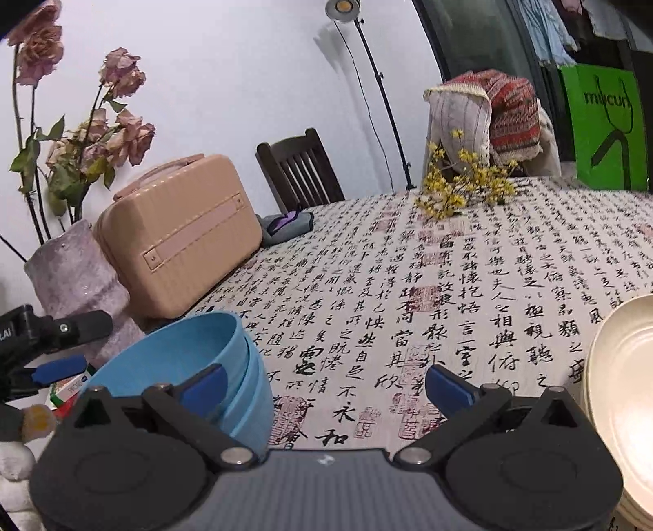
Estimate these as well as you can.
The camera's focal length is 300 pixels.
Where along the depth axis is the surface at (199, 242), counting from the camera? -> Roughly 0.537 metres.
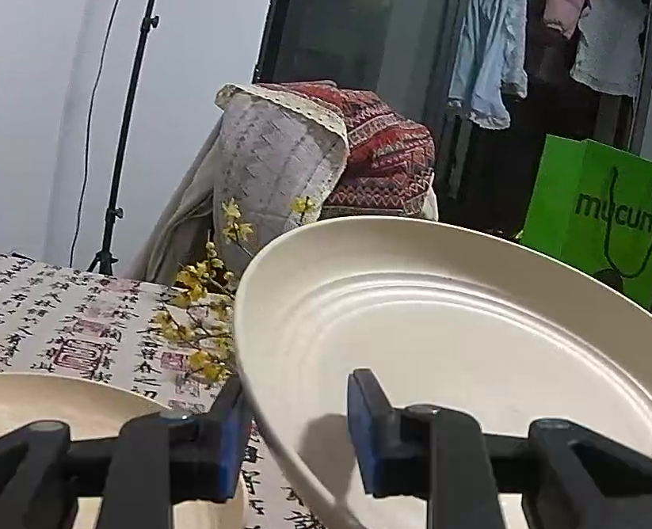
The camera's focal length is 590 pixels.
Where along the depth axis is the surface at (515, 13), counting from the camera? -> Roughly 2.671 metres.
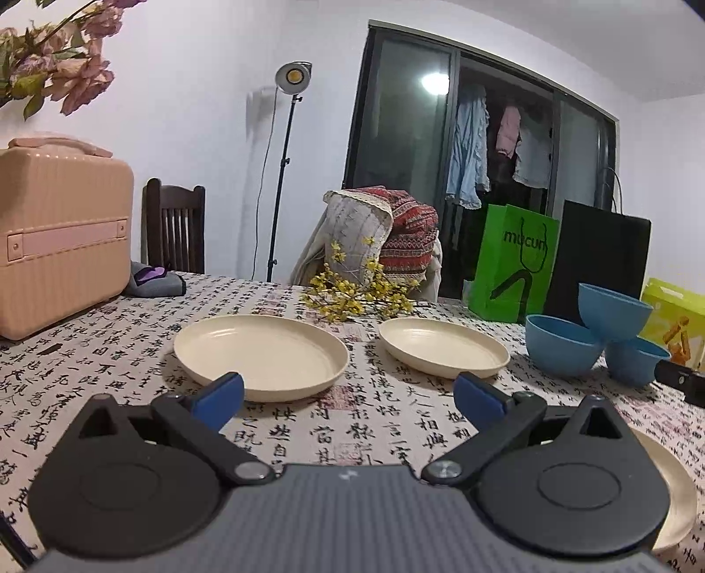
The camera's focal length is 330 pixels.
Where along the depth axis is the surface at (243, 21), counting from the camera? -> Roughly 1.129 metres.
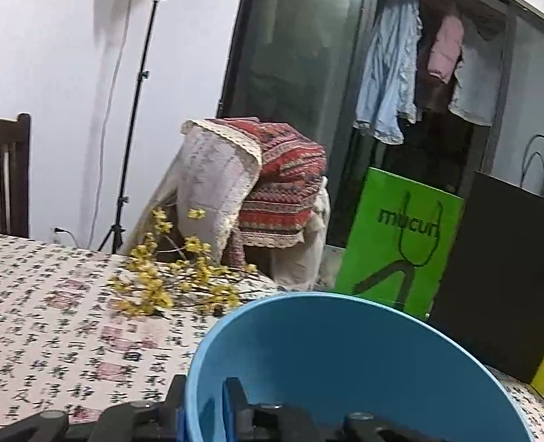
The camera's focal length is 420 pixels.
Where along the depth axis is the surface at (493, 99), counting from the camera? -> Roughly 2.884 metres.
